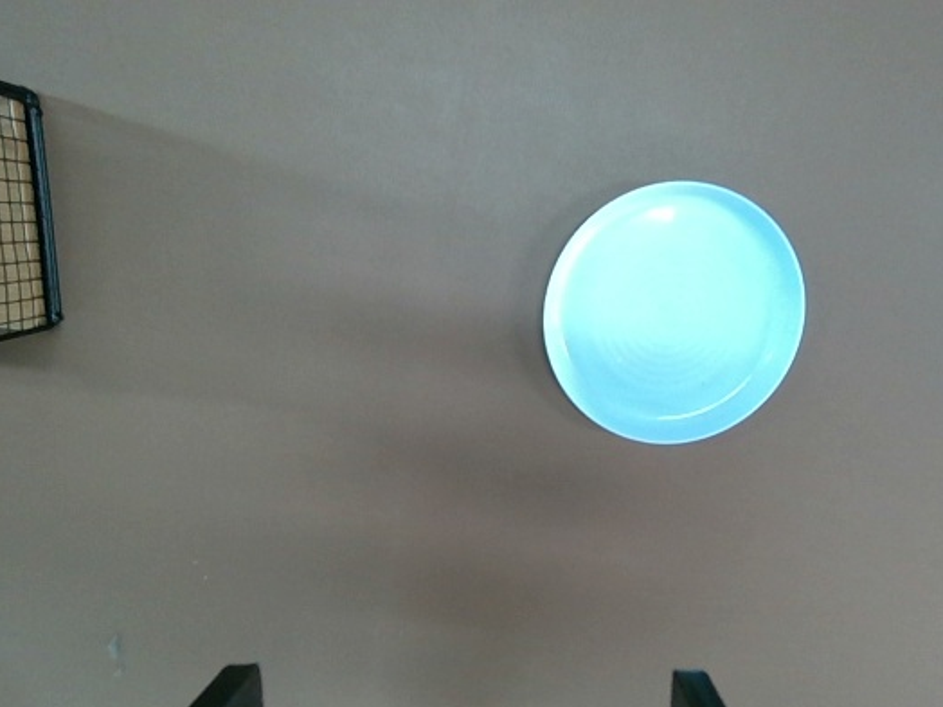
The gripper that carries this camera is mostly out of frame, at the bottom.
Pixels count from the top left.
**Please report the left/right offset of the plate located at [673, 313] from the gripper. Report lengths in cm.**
12.7 centimeters right

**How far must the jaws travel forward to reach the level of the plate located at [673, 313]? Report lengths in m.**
0.357 meters

